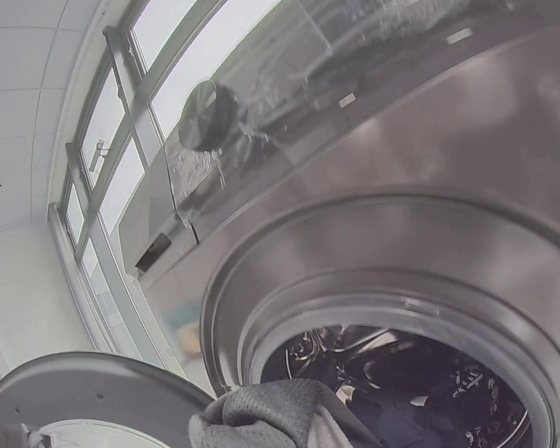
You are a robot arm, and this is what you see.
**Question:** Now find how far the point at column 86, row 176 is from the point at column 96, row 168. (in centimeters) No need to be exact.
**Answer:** about 54cm

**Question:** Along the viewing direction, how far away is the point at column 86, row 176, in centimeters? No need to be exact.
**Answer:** about 247cm

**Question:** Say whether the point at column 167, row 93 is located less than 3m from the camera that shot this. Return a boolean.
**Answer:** true

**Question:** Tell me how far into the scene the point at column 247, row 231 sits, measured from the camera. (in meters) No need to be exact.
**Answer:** about 0.21m

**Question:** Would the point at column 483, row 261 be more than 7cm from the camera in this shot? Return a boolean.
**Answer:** true

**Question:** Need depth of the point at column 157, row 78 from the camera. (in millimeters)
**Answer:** about 1429mm

